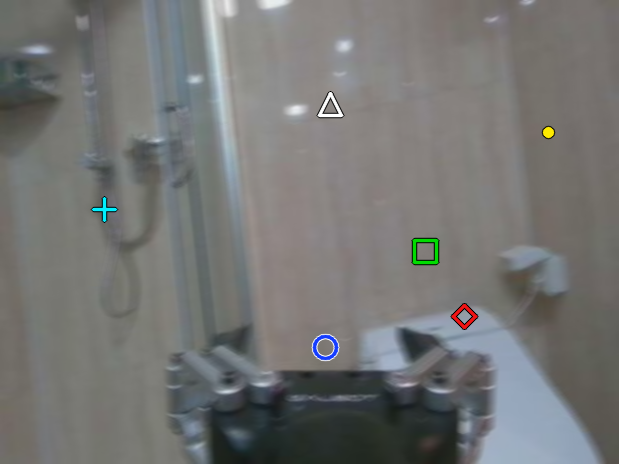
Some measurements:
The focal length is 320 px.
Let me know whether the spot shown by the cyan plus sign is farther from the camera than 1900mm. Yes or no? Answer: No.
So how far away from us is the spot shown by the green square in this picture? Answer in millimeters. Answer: 1170mm.
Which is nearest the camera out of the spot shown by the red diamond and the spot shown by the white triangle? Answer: The spot shown by the red diamond.
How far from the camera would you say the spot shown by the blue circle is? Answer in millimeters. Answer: 1181mm.
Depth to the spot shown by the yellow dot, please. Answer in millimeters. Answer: 1034mm.
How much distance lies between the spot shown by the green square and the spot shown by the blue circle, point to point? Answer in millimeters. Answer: 458mm.
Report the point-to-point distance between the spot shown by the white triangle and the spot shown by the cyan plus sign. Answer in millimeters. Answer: 890mm.
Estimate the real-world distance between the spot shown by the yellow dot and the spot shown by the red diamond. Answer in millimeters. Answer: 543mm.
